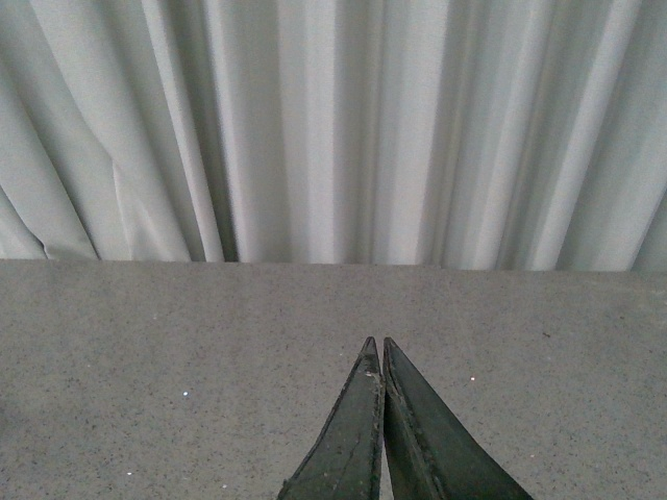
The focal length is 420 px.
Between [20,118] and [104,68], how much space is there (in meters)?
0.152

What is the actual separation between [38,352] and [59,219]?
22.8cm

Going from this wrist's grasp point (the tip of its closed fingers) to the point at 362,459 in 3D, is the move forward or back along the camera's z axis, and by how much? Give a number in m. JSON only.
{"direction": "back", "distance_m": 0.037}

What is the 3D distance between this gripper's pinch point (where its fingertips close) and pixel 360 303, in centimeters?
48.4

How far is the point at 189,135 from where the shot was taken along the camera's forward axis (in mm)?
568

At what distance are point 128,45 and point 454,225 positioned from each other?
536mm

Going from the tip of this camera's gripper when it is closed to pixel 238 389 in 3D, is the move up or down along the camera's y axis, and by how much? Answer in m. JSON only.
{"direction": "down", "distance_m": 0.123}

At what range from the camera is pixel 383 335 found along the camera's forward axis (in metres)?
0.523

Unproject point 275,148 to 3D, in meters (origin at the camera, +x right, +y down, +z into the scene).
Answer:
(-0.088, -0.162, 0.629)

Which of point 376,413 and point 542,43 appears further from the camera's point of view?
point 542,43

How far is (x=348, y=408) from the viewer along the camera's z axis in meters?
0.073

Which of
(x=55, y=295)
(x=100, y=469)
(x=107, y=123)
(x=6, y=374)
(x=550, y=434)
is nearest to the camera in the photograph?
(x=100, y=469)

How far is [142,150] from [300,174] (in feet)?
0.746

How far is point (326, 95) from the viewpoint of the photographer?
1.810 ft

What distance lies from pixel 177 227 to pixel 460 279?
450mm

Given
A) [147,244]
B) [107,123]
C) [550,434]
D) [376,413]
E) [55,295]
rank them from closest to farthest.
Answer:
[376,413], [550,434], [107,123], [55,295], [147,244]

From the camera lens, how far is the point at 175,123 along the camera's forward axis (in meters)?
0.553

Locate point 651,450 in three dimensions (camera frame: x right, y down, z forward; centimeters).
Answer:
(29.9, 18.4, 38.8)

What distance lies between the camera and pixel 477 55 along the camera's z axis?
55.4 centimetres

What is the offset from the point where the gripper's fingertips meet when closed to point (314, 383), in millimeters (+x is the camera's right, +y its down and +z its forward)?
(-30, 119, 355)

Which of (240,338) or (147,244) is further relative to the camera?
(147,244)

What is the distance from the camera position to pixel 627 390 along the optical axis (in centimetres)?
45.0

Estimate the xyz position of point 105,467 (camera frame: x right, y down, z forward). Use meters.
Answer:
(-0.207, 0.192, 0.372)

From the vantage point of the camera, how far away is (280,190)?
66.7cm

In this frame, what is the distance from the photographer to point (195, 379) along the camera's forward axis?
0.460 metres

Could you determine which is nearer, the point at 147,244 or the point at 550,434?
the point at 550,434

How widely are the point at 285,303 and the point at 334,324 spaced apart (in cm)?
8.1
